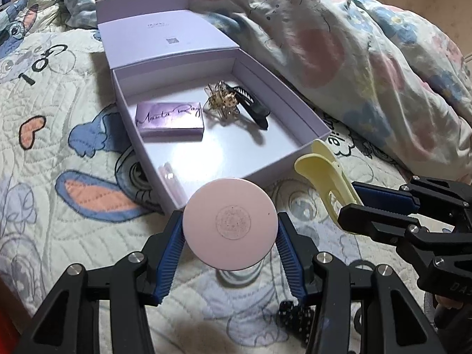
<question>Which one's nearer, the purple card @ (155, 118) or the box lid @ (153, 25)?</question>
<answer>the purple card</answer>
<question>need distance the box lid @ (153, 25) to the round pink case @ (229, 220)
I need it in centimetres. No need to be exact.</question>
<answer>40 cm</answer>
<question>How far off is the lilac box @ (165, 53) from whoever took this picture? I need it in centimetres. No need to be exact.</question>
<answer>29 cm</answer>
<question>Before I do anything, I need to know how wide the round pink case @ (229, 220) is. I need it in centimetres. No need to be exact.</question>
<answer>5 cm</answer>
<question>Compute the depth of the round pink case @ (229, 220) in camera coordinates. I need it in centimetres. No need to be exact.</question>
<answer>11 cm</answer>
